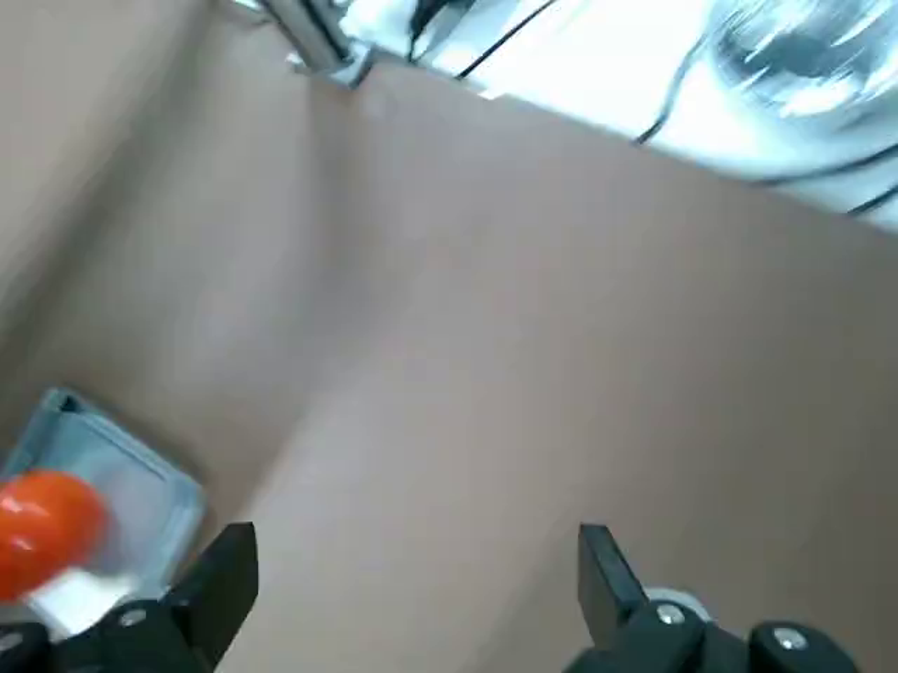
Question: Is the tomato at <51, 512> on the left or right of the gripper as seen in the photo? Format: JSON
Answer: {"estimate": "left"}

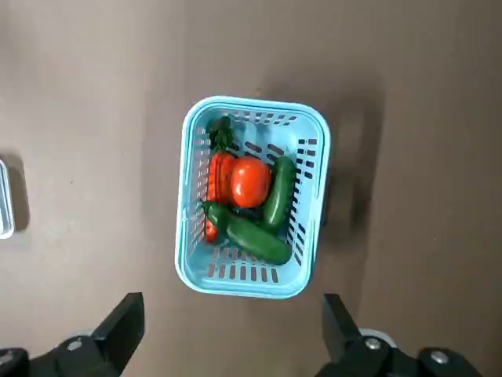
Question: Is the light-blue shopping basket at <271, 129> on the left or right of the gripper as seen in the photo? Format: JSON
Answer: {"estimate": "right"}

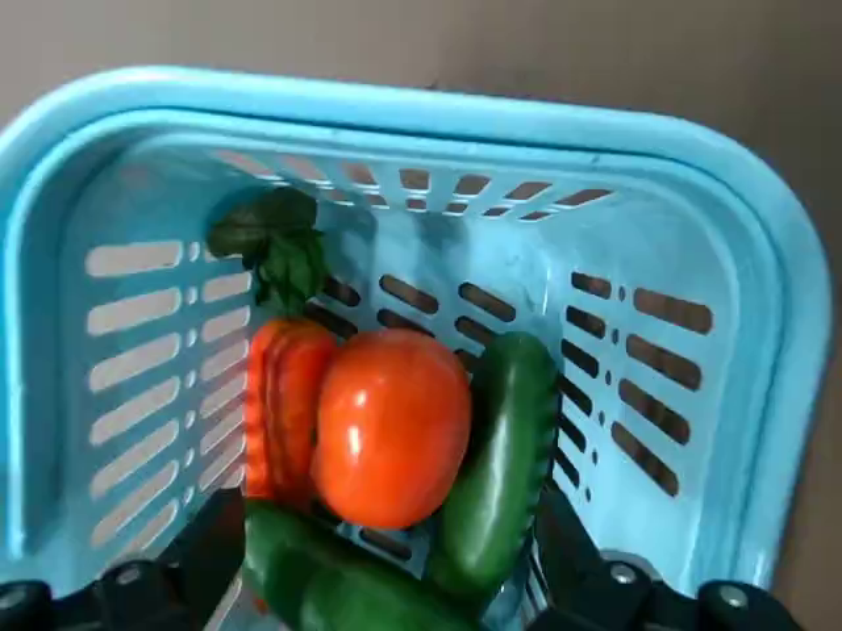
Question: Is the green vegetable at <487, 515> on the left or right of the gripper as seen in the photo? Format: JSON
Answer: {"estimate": "right"}

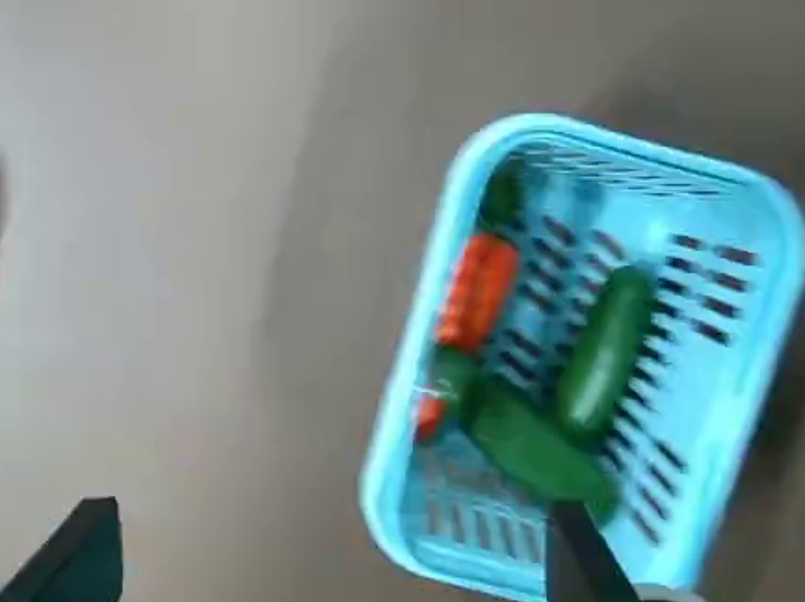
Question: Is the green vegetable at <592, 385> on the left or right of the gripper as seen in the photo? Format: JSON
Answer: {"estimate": "right"}

